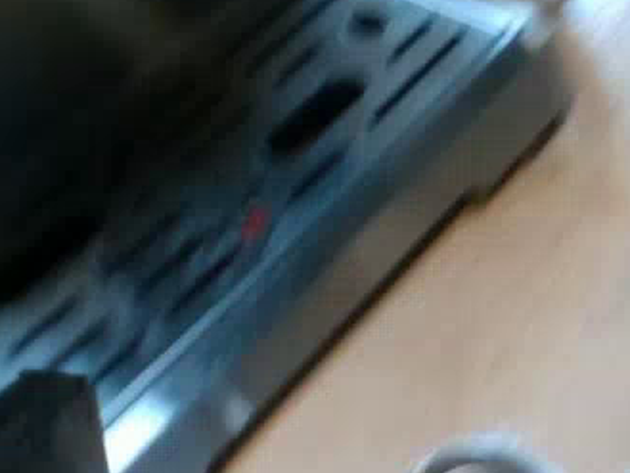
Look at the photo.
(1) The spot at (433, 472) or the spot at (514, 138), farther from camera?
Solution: the spot at (514, 138)
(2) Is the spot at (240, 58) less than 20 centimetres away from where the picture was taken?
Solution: no
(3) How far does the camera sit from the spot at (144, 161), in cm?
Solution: I'd say 45.1 centimetres.
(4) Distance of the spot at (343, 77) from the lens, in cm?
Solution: The spot at (343, 77) sits about 46.5 centimetres away.
